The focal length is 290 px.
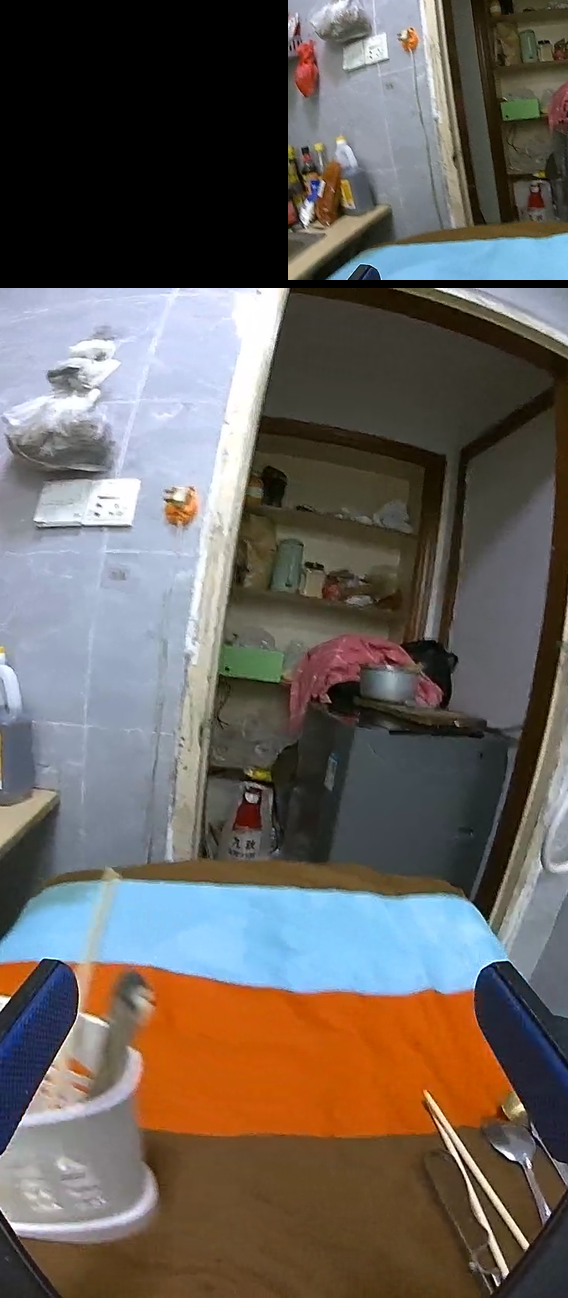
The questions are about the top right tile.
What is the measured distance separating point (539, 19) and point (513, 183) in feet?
4.10

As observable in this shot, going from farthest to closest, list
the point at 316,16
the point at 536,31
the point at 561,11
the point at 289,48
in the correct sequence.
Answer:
1. the point at 536,31
2. the point at 561,11
3. the point at 289,48
4. the point at 316,16

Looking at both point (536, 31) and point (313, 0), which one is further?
point (536, 31)

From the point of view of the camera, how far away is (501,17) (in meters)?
1.92

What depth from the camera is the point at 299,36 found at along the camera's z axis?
3.340 feet

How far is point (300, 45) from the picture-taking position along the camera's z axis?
96.3cm

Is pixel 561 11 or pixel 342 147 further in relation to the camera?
pixel 561 11

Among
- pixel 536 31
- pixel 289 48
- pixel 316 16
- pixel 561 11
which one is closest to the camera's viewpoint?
pixel 316 16

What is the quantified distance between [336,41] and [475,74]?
1.25 m

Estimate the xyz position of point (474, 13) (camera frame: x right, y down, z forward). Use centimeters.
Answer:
(28.3, -92.0, 196.3)

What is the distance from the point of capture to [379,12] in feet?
2.89

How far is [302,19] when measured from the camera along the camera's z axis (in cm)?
101.7

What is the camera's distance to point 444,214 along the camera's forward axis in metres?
0.89

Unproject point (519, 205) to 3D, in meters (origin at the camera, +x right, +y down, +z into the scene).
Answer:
(0.672, 0.485, 2.054)

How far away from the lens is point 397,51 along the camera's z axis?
87.5 cm

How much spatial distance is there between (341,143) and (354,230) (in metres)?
0.28

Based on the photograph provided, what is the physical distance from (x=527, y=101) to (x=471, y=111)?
1.332 ft

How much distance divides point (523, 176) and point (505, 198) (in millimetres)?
218

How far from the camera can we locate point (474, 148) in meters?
2.08

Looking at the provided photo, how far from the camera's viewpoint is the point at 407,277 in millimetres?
454

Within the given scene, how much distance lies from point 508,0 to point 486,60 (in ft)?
1.64

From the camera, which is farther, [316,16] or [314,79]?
[314,79]

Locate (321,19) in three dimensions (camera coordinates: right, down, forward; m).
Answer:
(-0.367, -0.396, 0.859)
